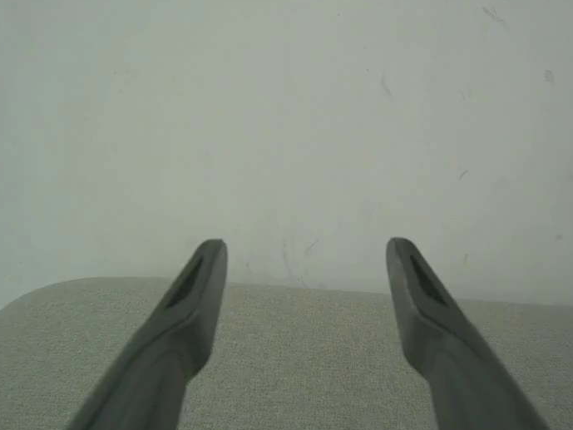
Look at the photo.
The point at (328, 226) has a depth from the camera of 23.1in.
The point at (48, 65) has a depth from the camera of 21.6in.
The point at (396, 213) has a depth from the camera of 22.3in.
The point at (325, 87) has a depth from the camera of 20.2in.
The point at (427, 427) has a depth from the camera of 11.1in.
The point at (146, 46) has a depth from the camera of 20.6in.
